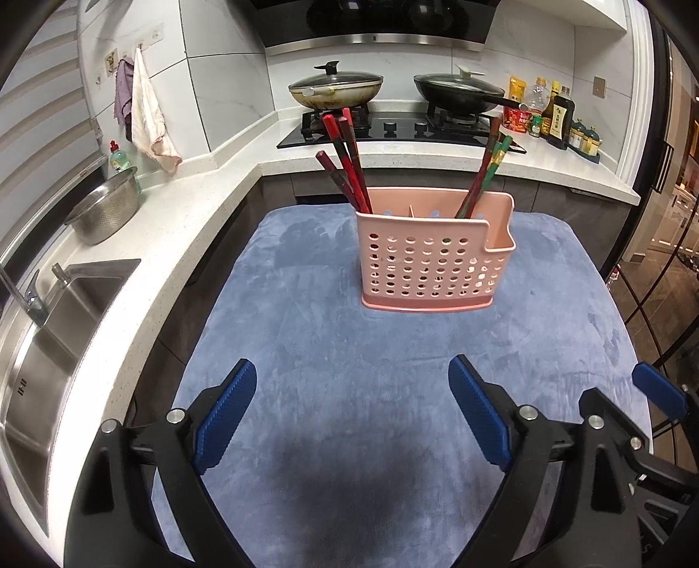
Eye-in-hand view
Q: Which one is less deep in the scene, the point at (298, 161) or the point at (496, 206)?
A: point at (496, 206)
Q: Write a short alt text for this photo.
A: A gripper's blue-padded fingers reach over a blue-grey table holding a pink basket of chopsticks in a kitchen.
Q: The point at (325, 398) is further than the point at (444, 449) by how much? I need it in inches. Digits only.
A: 2.1
Q: 8.3 inches: is the point at (304, 335) farther than that from the camera? True or false?
A: True.
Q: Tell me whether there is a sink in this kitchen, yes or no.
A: Yes, there is a sink in the kitchen.
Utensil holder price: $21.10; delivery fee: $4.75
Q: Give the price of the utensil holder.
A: The utensil holder costs $21.10.
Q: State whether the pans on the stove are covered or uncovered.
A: Both pans on the stove are covered with lids.
Q: camera to the point at (332, 332) distance pls
I need it in inches. Digits only.
A: 13.2
